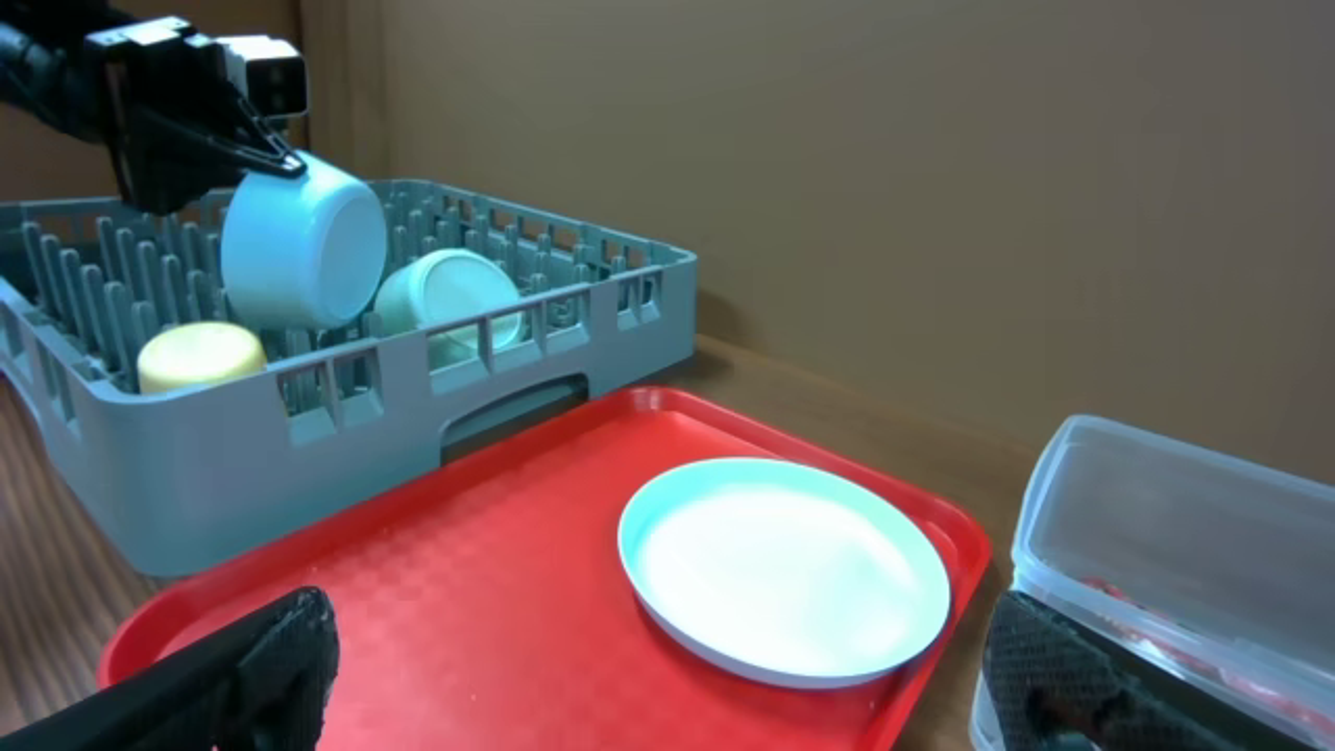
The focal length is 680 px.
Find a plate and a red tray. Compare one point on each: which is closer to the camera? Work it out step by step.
Plate: at (785, 572), depth ≈ 38.9 cm
Red tray: at (507, 653), depth ≈ 32.2 cm
Compare the depths: 32.2 < 38.9
Closer to the camera: red tray
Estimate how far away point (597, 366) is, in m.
0.573
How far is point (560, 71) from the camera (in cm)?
77.1
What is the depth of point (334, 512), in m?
0.405
